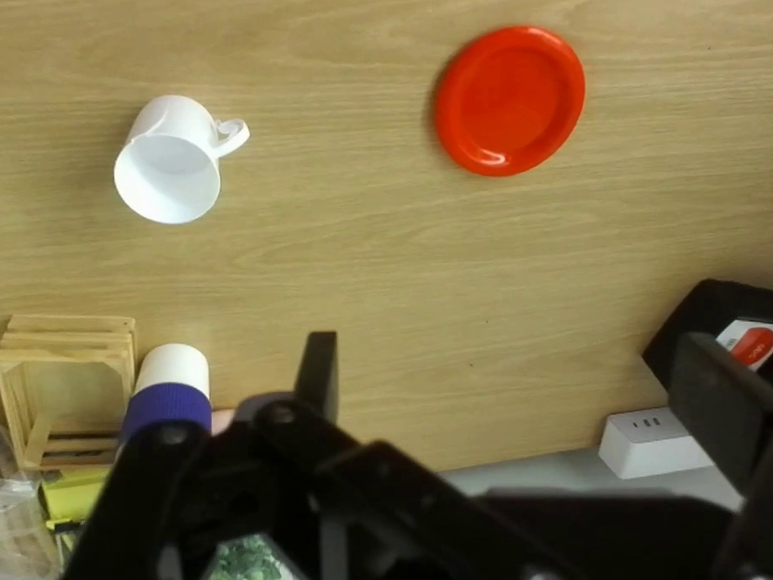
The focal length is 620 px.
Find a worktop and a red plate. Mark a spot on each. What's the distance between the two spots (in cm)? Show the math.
Worktop: at (360, 260), depth ≈ 61.5 cm
Red plate: at (510, 100), depth ≈ 53.5 cm
Gap in the image plane ≈ 19.2 cm
Depth gap = 61.5 - 53.5 = 8.0 cm
Straight-line distance = sqrt(gap in the image plane^2 + depth gap^2) = sqrt(19.2^2 + 8.0^2) = 20.8 cm
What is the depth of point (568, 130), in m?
0.554
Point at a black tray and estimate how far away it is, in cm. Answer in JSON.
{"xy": [731, 300], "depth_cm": 71.1}
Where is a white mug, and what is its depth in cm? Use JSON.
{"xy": [171, 154], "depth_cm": 44.3}
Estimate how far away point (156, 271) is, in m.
0.580
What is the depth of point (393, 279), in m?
0.638
